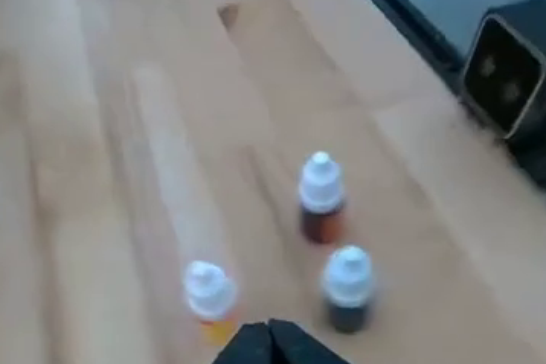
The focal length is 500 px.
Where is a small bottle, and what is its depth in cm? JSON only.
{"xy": [321, 188], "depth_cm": 19.8}
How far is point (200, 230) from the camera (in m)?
0.249
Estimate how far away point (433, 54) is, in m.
0.286
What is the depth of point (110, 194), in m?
0.274
